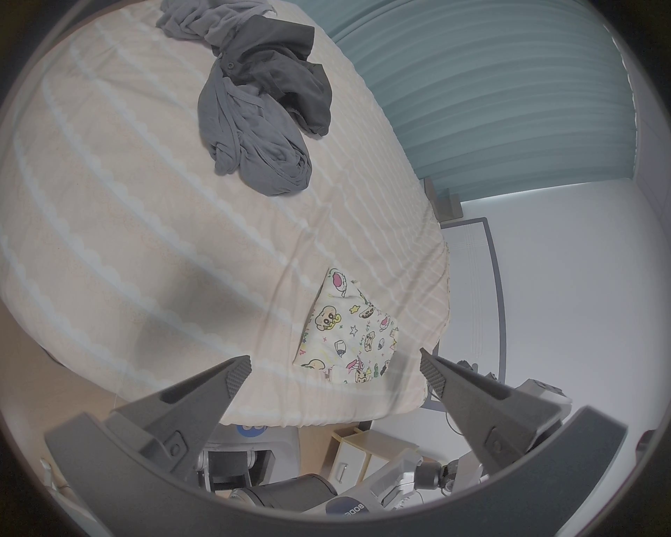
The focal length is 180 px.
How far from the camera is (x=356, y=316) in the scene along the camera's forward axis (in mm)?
357

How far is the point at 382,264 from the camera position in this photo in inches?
21.78

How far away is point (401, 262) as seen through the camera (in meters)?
0.68

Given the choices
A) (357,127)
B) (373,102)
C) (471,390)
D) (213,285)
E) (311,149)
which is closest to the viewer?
(471,390)

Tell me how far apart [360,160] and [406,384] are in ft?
2.80

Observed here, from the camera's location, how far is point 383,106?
3.468ft

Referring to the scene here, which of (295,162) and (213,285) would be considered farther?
(295,162)

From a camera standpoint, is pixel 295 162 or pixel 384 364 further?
pixel 384 364

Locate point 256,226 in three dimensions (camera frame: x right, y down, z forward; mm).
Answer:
(-119, -65, 258)

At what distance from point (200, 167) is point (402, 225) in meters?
0.73

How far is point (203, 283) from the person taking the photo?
193mm

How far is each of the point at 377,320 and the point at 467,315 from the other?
0.98 m

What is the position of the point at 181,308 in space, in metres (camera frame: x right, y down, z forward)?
(-0.178, 0.046, 0.169)

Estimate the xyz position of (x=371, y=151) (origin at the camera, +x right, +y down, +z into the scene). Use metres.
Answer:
(0.141, -0.454, 0.624)

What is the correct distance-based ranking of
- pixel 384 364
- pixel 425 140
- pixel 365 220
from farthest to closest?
1. pixel 425 140
2. pixel 365 220
3. pixel 384 364

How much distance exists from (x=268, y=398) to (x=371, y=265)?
39.5 centimetres

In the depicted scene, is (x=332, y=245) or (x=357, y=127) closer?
(x=332, y=245)

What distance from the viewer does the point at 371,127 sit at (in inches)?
26.49

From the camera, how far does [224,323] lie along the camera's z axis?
0.21 metres

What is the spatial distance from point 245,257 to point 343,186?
31.2 centimetres

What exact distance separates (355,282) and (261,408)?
0.32 metres

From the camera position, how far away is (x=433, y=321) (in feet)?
2.69

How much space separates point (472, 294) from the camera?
1.05 metres
